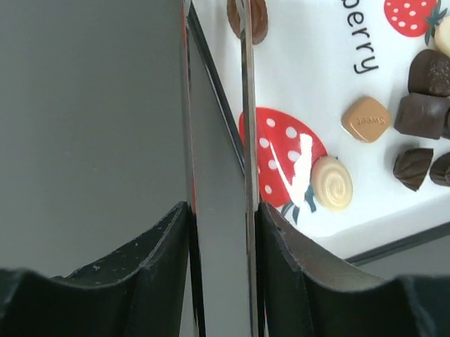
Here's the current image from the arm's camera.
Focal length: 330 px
I'm aiming for the brown chocolate at pixel (411,165): left or right from here? Reply in plain English.

right

In order to align with the white strawberry-print tray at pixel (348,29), should the arm translate left or right? Reply in plain English.

My answer: right.

